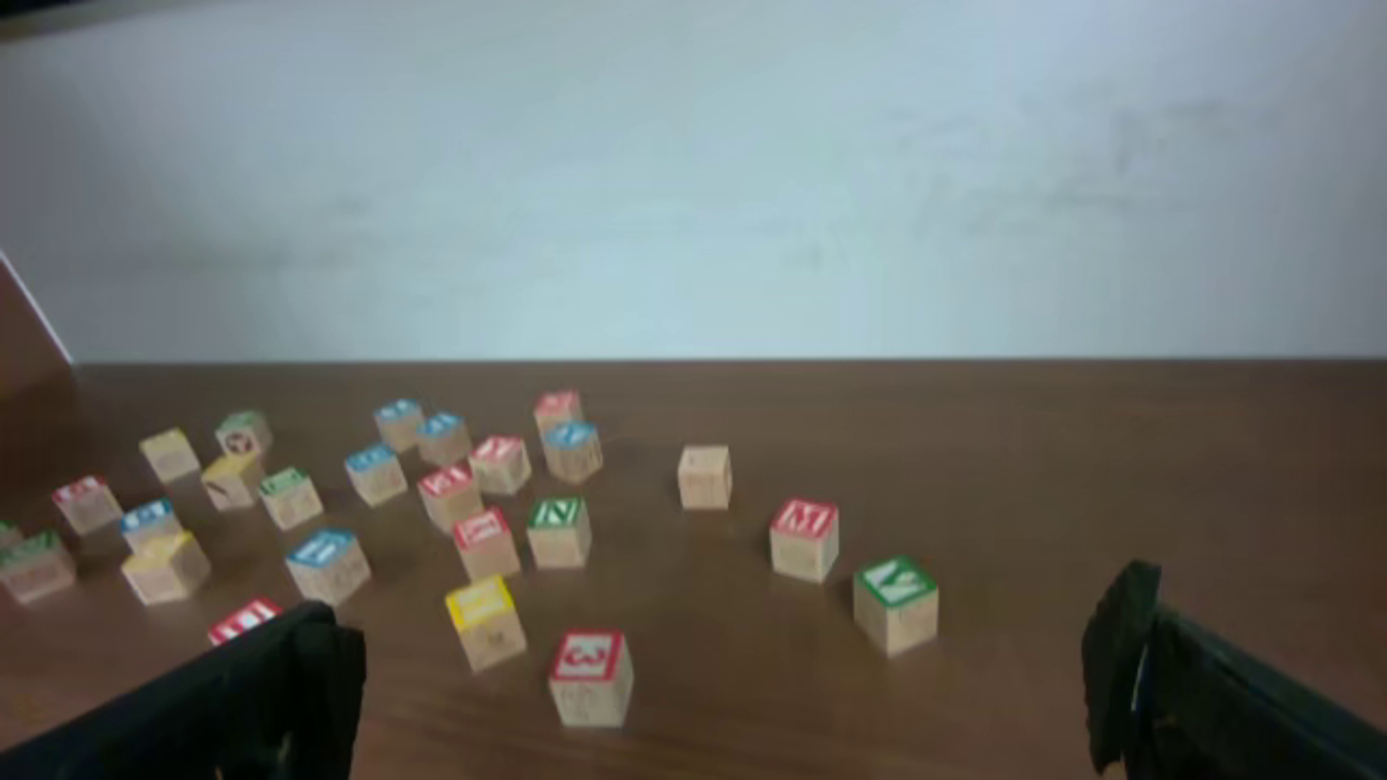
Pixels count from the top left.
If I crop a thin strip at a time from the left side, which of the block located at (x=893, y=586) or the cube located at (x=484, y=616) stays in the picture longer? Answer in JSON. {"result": "the block"}
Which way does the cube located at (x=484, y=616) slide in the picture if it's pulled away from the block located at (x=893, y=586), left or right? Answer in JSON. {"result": "left"}
